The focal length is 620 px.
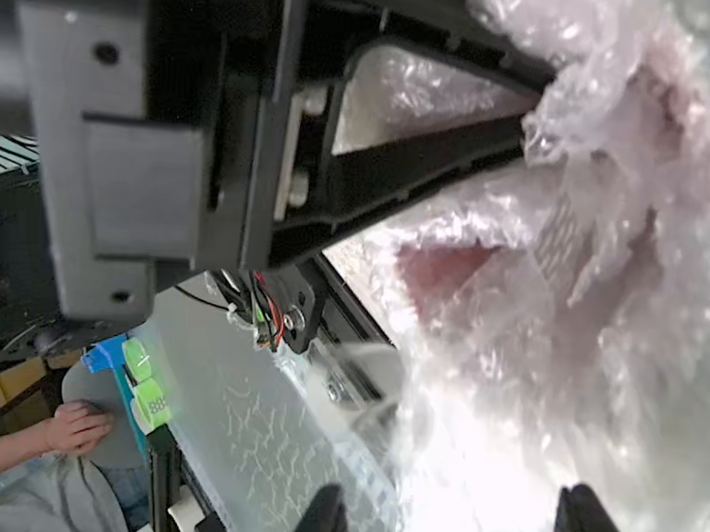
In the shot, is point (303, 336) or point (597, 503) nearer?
point (597, 503)

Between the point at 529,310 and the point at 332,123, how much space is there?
0.05 meters

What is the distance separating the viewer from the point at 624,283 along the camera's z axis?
0.11m

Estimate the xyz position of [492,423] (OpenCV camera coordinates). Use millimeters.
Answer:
(27, 27, 122)

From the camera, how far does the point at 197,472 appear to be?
2.473ft

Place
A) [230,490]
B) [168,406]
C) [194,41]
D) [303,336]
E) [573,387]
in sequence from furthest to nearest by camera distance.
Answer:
[168,406] → [230,490] → [303,336] → [573,387] → [194,41]

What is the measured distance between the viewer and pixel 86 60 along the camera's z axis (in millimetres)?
77

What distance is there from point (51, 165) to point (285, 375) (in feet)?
1.21

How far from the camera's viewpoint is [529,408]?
0.385ft

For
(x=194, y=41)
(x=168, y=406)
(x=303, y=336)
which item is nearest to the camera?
(x=194, y=41)

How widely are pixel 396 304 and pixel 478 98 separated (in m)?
0.05

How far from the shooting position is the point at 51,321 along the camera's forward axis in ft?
1.13

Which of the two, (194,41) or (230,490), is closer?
(194,41)

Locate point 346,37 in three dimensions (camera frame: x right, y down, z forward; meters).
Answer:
(-0.001, -0.035, 0.099)

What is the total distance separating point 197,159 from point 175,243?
0.63 inches

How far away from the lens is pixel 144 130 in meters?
0.09

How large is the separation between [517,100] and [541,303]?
0.04 m

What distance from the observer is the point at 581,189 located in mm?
112

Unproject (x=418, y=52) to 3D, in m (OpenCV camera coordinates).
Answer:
(0.011, -0.034, 0.100)

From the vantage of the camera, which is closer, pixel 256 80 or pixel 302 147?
pixel 256 80

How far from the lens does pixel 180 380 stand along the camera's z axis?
2.265 feet

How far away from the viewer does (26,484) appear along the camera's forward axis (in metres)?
1.37
